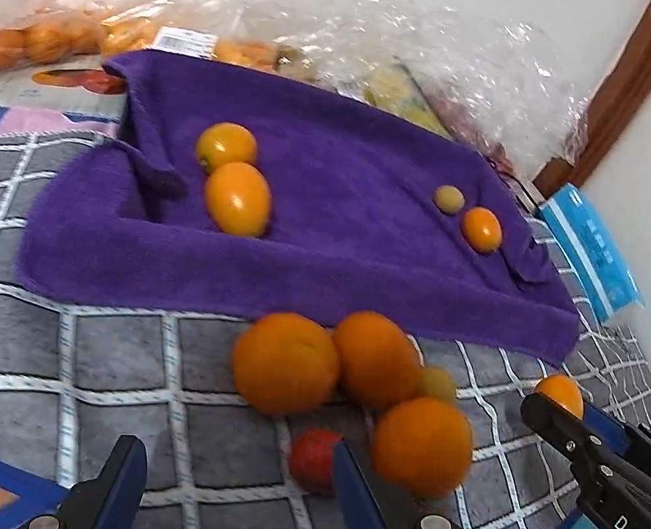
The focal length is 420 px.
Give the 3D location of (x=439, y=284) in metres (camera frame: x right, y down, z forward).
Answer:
(0.058, 0.008, 0.205)

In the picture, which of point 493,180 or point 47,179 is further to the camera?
point 493,180

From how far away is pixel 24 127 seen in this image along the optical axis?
0.663 ft

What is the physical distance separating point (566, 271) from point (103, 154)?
43.4 centimetres

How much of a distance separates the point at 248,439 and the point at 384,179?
24.1cm

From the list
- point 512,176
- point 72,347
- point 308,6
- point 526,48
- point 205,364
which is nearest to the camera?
point 72,347

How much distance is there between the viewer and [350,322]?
0.169 m

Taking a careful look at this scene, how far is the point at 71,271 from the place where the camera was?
5.41 inches

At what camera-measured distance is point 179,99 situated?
271mm

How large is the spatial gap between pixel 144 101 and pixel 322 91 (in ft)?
0.522

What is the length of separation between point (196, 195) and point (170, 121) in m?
0.081

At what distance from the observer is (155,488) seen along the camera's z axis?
0.112 meters

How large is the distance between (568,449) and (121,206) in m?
0.223

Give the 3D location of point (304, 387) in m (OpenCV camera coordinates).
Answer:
(-0.007, 0.043, 0.144)

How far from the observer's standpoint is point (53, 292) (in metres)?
0.136

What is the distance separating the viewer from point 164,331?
0.507ft

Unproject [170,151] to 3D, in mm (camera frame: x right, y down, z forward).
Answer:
(-89, -71, 233)

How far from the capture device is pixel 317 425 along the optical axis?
16.0cm

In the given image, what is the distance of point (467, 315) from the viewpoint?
227mm

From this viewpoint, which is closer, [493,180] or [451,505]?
[451,505]

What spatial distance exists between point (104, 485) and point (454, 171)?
15.41 inches

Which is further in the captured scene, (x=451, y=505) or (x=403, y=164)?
(x=403, y=164)

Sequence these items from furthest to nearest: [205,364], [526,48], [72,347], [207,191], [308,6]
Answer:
[308,6] > [526,48] > [207,191] > [205,364] > [72,347]
